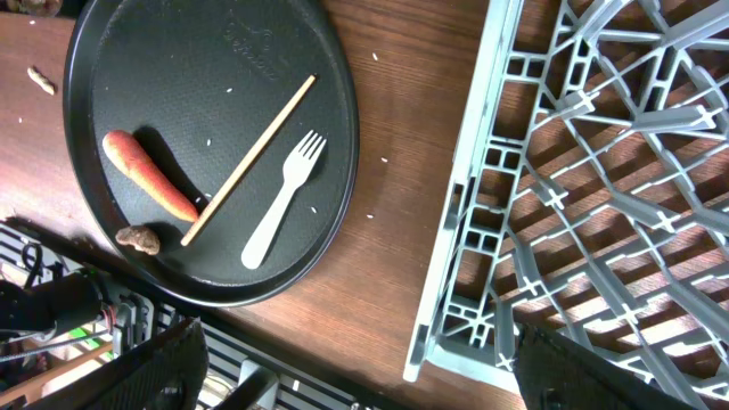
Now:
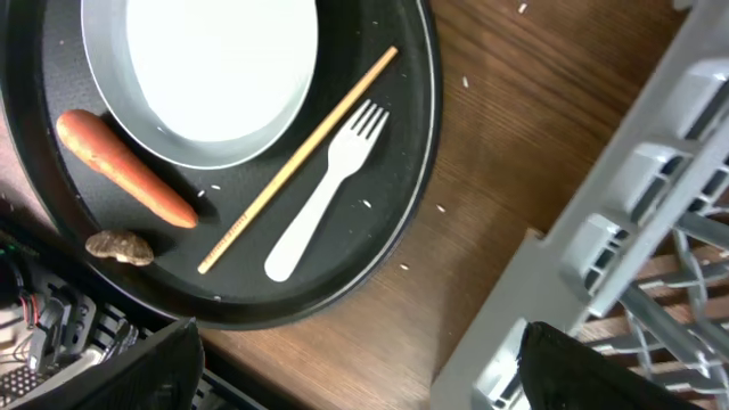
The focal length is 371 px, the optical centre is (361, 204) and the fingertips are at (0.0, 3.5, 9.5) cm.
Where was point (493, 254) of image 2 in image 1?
[434, 186]
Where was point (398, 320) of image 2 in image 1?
[377, 264]
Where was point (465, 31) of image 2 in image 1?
[364, 20]
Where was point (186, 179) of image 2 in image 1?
[188, 182]
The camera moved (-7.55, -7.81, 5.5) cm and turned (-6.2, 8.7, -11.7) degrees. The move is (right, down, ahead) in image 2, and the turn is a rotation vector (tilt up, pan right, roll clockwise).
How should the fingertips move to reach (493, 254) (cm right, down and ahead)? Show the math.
Match in image 1: (434, 186)
Lens distortion: small
With the camera's turn undone = (434, 186) rotated by (6.2, -8.7, 11.7) degrees = (384, 156)
Parallax in x = 384 − 493 = -109 px
Pixels from centre = 384 − 361 = 23 px
Depth = (focal length × move right − pixels from centre × move ahead) ÷ parallax = (371 × (-7.55) − 23 × 5.5) ÷ (-109) = (-2801.05 − 126.5) ÷ (-109) = -2927.55 ÷ (-109) = 26.9 cm
Right of the camera = (x − centre x) × depth ÷ focal length = (493 − 361) × 26.9 ÷ 371 = 9.6 cm
Down from the camera = (y − centre y) × depth ÷ focal length = (254 − 204) × 26.9 ÷ 371 = 3.6 cm
From the fingertips = (right, down, depth) − fingertips = (9.6, 3.6, 26.9) − (0.0, 3.5, 9.5) = (9.6, 0.1, 17.4) cm
Would closing now pinch that exact spot? no
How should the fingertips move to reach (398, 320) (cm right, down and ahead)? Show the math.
Match in image 1: (377, 264)
Lens distortion: small
With the camera's turn undone = (377, 264) rotated by (6.2, -8.7, 11.7) degrees = (313, 220)
Parallax in y = 220 − 320 = -100 px
Pixels from centre = 220 − 204 = 16 px
Depth = (focal length × move down − pixels from centre × move ahead) ÷ parallax = (371 × (-7.81) − 16 × 5.5) ÷ (-100) = (-2897.51 − 88) ÷ (-100) = -2985.51 ÷ (-100) = 29.9 cm
Right of the camera = (x − centre x) × depth ÷ focal length = (398 − 361) × 29.9 ÷ 371 = 3.0 cm
Down from the camera = (y − centre y) × depth ÷ focal length = (320 − 204) × 29.9 ÷ 371 = 9.3 cm
From the fingertips = (right, down, depth) − fingertips = (3.0, 9.3, 29.9) − (0.0, 3.5, 9.5) = (3.0, 5.8, 20.4) cm
Would closing now pinch that exact spot? no
